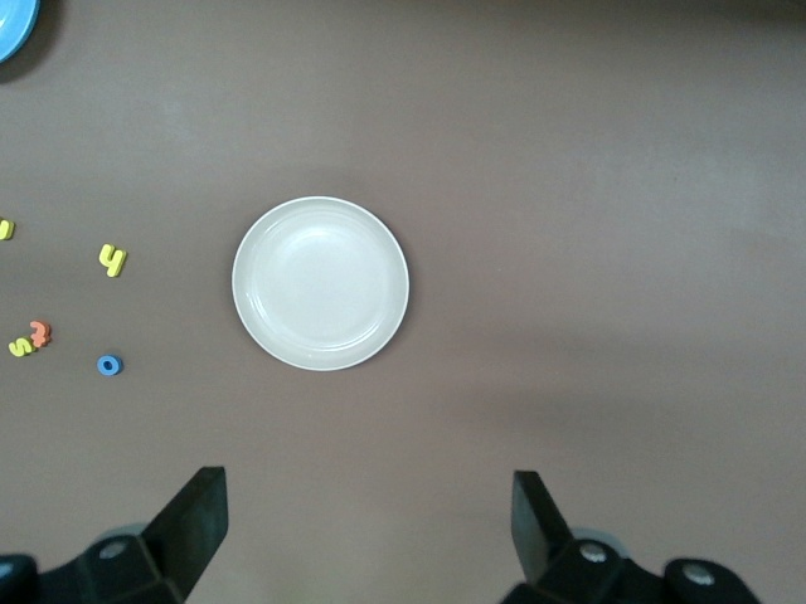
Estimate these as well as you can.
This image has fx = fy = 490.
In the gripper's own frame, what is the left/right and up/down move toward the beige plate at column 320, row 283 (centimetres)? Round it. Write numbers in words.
Left: nine centimetres; up: four centimetres.
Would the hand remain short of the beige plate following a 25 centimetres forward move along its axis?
Yes.
